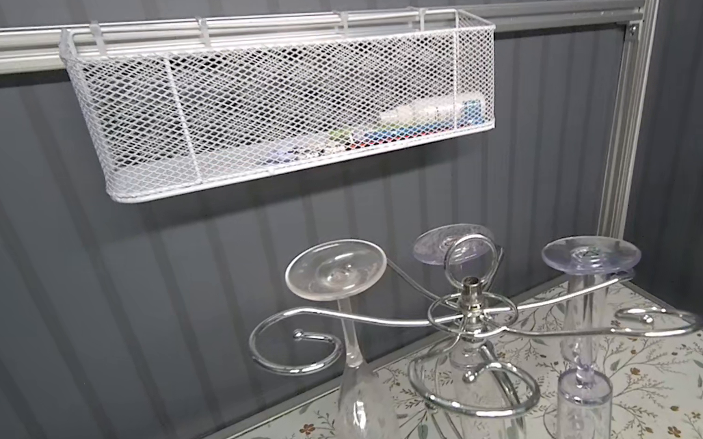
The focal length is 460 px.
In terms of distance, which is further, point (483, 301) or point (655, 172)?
point (655, 172)

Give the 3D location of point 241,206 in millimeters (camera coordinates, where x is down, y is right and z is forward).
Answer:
(-12, -123, 596)

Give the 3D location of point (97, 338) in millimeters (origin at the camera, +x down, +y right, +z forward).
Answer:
(128, -275, 589)

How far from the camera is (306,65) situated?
0.441 meters

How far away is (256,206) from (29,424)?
33.2 cm

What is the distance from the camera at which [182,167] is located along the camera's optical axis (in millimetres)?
431

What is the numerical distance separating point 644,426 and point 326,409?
433 mm

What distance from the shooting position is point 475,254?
0.362 metres

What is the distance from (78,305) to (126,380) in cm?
10.9

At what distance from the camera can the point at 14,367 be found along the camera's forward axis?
22.40 inches

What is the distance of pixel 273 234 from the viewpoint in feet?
2.039

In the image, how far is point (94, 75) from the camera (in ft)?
1.290

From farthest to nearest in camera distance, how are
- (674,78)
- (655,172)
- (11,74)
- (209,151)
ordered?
(655,172)
(674,78)
(11,74)
(209,151)

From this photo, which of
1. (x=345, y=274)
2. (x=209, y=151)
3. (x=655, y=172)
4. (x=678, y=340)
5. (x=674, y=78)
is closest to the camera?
(x=345, y=274)

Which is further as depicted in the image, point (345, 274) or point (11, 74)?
point (11, 74)

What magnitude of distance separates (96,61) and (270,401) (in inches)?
19.06

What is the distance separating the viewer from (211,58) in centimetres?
40.9

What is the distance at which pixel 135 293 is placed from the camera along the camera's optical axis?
0.588 meters

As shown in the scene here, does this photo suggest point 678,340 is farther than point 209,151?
Yes

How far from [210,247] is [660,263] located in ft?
2.546

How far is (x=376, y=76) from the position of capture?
18.74 inches

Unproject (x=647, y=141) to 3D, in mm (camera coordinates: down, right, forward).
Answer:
(-136, 541, 753)

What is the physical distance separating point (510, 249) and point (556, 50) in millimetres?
323
